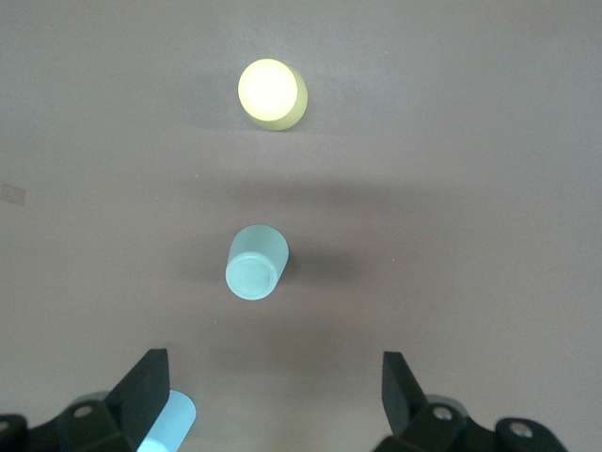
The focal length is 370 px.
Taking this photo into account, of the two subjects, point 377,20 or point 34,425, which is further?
point 34,425

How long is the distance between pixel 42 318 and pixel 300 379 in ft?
1.22

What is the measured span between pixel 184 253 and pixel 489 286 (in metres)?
0.40

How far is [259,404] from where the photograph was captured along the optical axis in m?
0.53

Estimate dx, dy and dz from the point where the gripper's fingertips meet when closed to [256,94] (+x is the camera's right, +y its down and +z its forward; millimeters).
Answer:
(-33, -184, 176)

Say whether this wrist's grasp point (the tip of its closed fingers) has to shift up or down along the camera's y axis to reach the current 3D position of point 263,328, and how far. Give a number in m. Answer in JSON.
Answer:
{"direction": "down", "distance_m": 0.078}

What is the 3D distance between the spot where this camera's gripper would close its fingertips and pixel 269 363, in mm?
376

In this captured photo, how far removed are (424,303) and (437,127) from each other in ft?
0.74

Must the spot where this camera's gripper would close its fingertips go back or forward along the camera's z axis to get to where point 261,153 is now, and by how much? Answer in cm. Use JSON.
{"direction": "forward", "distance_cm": 27.5}

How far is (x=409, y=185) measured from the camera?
17.53 inches

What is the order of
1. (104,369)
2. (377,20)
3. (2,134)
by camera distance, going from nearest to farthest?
(377,20) < (2,134) < (104,369)

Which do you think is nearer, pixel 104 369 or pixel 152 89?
pixel 152 89

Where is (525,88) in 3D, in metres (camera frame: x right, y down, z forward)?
(0.255, -0.159, 0.414)

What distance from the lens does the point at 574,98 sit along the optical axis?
415 millimetres

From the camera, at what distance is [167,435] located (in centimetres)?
47.4

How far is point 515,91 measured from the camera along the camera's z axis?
0.41 meters

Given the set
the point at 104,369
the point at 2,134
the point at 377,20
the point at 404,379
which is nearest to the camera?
the point at 404,379

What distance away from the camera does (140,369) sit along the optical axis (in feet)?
0.43

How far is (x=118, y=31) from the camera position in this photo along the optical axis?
0.41m

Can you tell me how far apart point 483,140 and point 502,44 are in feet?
0.34

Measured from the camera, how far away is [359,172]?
0.44m

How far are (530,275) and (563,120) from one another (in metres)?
0.20

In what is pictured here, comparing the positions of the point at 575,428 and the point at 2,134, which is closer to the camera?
the point at 2,134

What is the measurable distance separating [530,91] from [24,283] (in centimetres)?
68.3

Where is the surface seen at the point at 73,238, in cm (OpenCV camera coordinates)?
(-29.9, 1.5, 47.1)

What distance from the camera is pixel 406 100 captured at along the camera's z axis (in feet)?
1.38

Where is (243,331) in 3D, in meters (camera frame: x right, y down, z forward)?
(-0.083, 0.144, 0.502)
